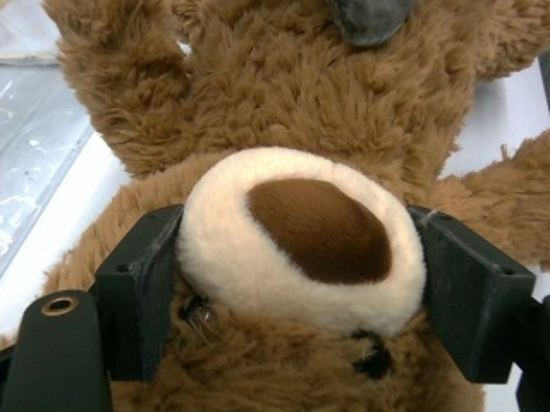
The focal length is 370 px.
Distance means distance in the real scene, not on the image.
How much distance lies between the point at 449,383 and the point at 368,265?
0.112 ft

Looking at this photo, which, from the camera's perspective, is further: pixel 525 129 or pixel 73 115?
pixel 73 115

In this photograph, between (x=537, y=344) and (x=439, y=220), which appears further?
(x=439, y=220)

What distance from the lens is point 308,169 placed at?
10.8 centimetres

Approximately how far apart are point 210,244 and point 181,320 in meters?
0.019

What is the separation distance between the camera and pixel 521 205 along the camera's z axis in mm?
133

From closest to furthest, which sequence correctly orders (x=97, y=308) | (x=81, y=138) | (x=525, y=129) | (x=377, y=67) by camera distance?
(x=97, y=308) < (x=377, y=67) < (x=525, y=129) < (x=81, y=138)

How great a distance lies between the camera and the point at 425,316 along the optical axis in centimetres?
9.2

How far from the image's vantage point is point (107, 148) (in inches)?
10.31

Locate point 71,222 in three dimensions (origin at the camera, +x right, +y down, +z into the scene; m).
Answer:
(-0.129, 0.010, 0.231)

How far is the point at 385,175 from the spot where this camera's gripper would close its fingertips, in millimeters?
49

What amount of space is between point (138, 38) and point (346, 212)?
0.120 metres

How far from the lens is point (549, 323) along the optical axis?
64 millimetres

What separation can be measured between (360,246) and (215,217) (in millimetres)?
36

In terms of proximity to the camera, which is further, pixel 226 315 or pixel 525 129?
pixel 525 129

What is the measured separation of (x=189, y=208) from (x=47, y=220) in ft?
0.605

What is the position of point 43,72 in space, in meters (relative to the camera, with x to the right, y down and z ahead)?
(-0.200, -0.115, 0.313)

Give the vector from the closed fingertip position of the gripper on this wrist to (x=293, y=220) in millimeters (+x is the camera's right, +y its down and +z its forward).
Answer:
(-1, -4, -22)

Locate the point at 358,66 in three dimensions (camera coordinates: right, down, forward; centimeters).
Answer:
(3.2, -5.5, 14.6)

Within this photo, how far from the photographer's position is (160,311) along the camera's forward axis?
0.080 metres

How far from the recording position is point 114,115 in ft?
0.542

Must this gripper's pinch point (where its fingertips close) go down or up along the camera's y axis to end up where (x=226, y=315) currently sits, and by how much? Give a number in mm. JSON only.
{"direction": "down", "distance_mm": 18}

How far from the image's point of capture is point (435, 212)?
0.349 feet

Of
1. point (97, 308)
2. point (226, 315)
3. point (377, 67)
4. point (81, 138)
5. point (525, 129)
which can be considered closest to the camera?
point (97, 308)

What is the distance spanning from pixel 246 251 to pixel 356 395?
0.041 meters

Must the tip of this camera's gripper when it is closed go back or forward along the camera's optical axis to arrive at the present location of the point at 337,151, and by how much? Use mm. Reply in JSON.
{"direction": "forward", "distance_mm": 36}

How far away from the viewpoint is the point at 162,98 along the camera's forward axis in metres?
0.164
